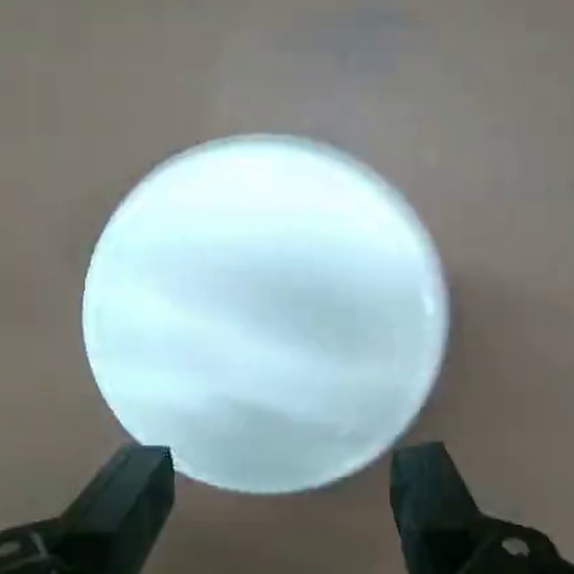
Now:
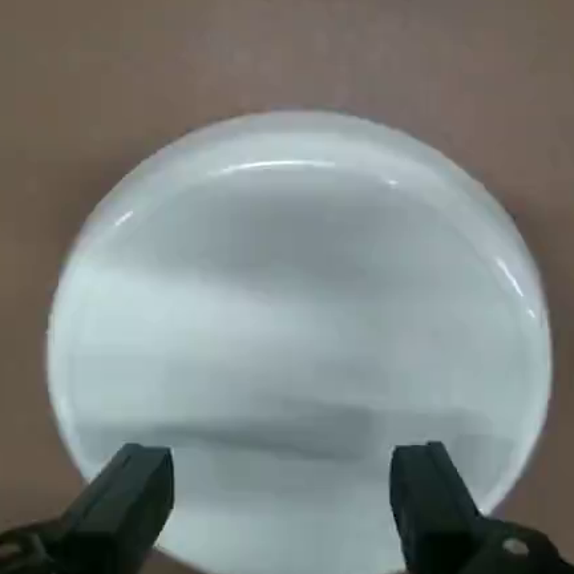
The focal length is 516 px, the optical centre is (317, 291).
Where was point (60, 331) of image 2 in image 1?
[97, 271]
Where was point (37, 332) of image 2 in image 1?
[76, 280]
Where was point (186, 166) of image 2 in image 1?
[198, 164]
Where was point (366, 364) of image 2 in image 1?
[307, 313]
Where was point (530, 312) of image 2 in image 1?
[424, 285]
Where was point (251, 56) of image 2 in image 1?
[250, 99]
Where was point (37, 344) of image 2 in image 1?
[74, 289]
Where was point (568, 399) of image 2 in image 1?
[462, 365]
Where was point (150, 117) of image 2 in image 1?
[177, 133]
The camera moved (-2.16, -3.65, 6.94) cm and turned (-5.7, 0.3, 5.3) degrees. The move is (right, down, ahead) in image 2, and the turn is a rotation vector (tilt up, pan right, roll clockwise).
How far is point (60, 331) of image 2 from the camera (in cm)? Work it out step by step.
Same point in image 1: (97, 271)
Lens distortion: small
With the camera's turn undone = (97, 271) rotated by (5.7, -0.3, -5.3) degrees = (89, 240)
Shift in y = 240 - 331 = -91 px
Pixels from centre = 240 - 291 = -51 px
Depth = (focal length * move down - pixels from centre * move ahead) / shift = (516 * (-3.65) - (-51) * 6.94) / (-91) = (-1883.4 - (-353.94)) / (-91) = -1529.46 / (-91) = 16.8 cm
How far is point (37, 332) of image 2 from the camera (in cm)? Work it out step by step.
Same point in image 1: (76, 280)
Lens distortion: small
With the camera's turn undone = (76, 280) rotated by (5.7, -0.3, -5.3) degrees = (69, 251)
Shift in y = 251 - 332 = -81 px
Pixels from centre = 251 - 291 = -40 px
Depth = (focal length * move down - pixels from centre * move ahead) / shift = (516 * (-3.65) - (-40) * 6.94) / (-81) = (-1883.4 - (-277.6)) / (-81) = -1605.8 / (-81) = 19.8 cm
